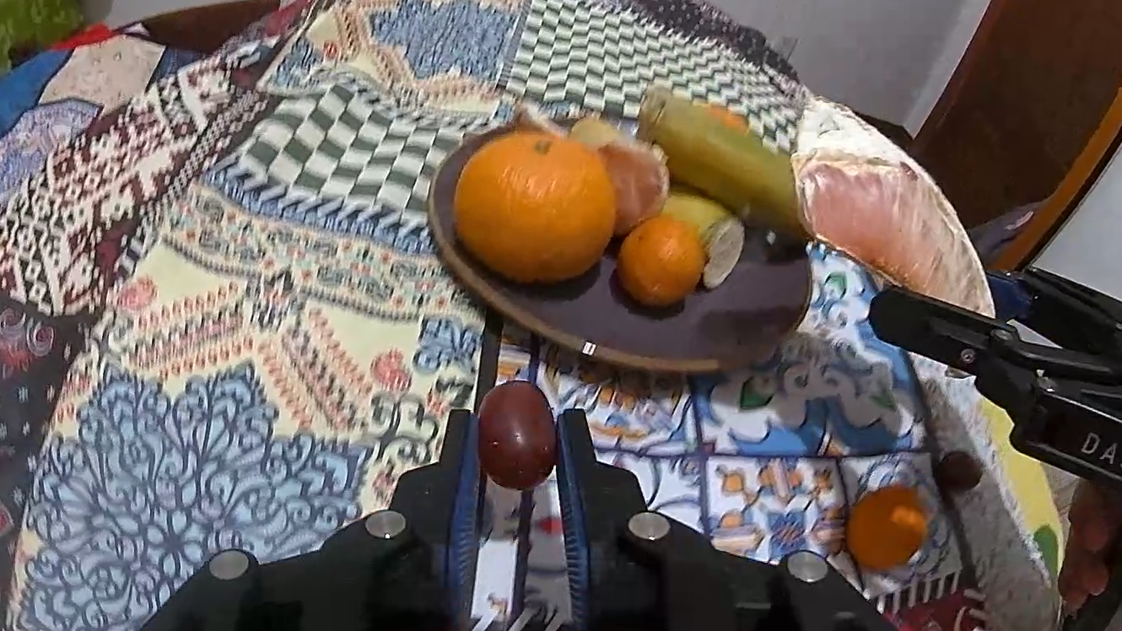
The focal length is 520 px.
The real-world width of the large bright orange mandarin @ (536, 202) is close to 63 millimetres.
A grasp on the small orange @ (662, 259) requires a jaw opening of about 35 millimetres.
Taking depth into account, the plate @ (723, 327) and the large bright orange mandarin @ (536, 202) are 96 millimetres apart.
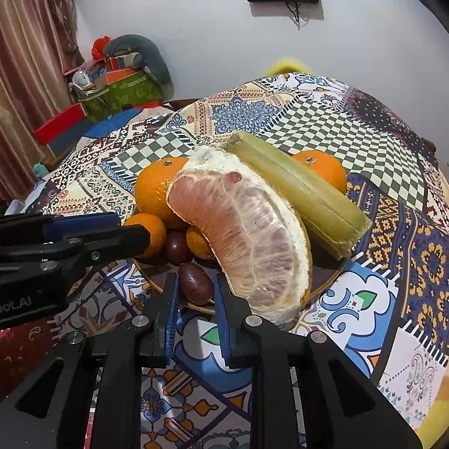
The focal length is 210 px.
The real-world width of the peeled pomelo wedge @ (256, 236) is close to 48 millimetres.
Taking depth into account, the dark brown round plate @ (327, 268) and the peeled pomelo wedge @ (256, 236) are 60 millimetres apart.
